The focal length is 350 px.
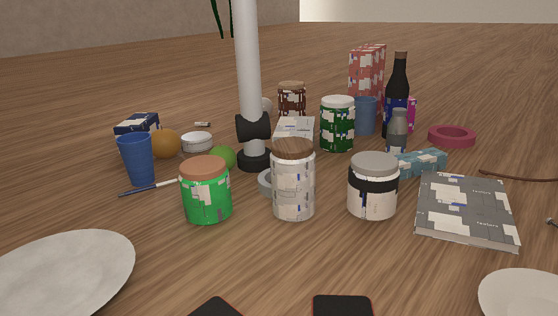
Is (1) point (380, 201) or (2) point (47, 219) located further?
(2) point (47, 219)

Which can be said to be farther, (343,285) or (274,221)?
(274,221)

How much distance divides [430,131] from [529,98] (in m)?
0.613

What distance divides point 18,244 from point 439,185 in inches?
30.36

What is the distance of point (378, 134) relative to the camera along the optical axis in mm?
1002

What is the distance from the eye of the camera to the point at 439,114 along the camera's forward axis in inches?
44.93

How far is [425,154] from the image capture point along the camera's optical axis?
0.777 m

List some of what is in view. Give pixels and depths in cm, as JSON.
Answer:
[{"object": "bottle", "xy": [396, 89], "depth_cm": 90.2}, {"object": "jar", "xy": [293, 178], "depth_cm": 58.2}, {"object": "pencil", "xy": [147, 187], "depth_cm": 75.3}]

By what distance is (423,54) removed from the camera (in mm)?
2244

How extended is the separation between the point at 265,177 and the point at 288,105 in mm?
369

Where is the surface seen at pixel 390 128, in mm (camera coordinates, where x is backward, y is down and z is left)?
(-790, -66, -250)

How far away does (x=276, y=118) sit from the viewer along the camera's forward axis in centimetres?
117.0

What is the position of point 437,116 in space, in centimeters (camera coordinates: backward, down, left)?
(-112.4, -13.1, -50.7)

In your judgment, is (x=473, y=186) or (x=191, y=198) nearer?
(x=191, y=198)

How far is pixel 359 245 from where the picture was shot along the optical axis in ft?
1.845

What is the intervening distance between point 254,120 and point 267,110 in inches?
15.09

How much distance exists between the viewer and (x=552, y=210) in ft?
2.065

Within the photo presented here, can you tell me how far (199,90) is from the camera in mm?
1587
